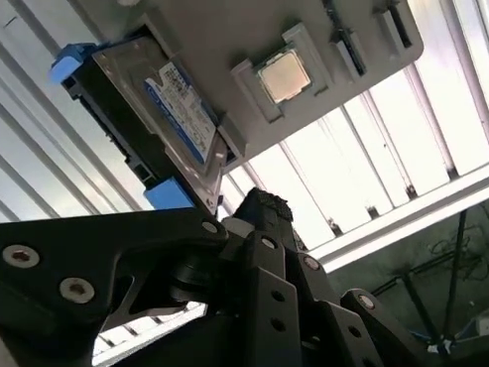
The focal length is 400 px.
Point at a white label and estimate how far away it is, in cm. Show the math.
Position in the image: (178, 96)
Edges: (158, 72), (211, 147)
Apparent span = √((211 − 158)² + (147 − 72)²) = 92 px
True span ≈ 5.9 cm
Depth = focal length × true span ÷ apparent span = 400 × 5.9 ÷ 92 = 25.7 cm
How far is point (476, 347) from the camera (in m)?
1.60
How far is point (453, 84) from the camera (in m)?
0.33
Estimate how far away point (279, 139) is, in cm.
34.9
